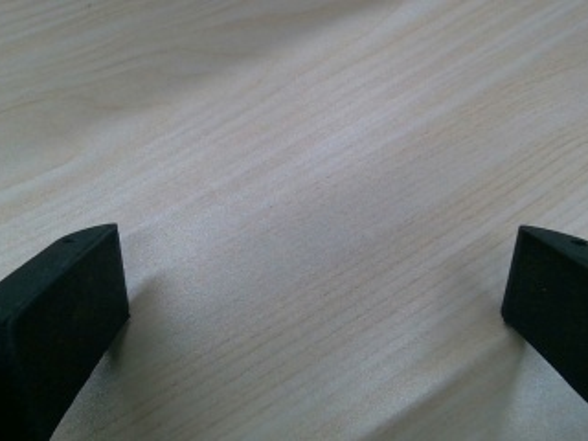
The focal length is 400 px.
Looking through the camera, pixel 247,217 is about 12 cm away.
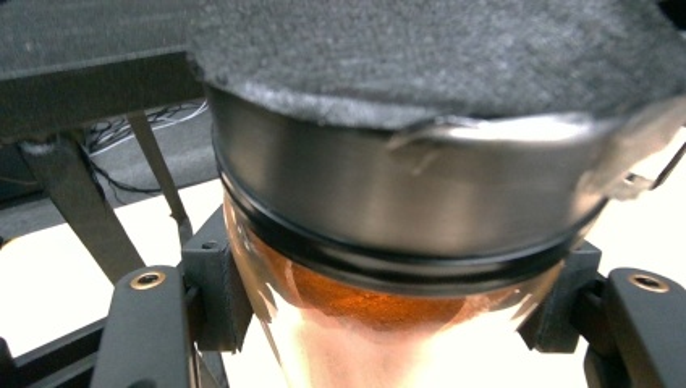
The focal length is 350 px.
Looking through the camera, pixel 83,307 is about 28 cm away.
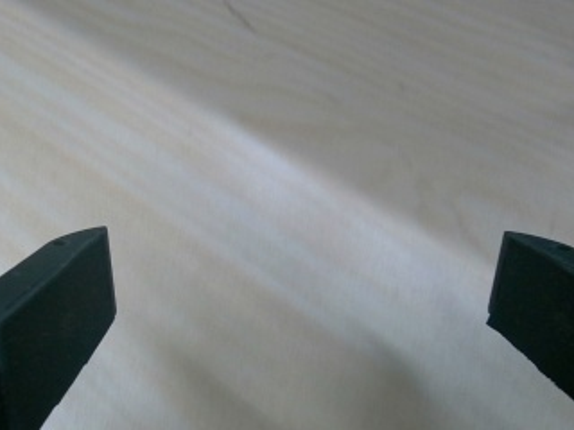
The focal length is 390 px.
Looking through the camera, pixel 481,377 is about 14 cm away.
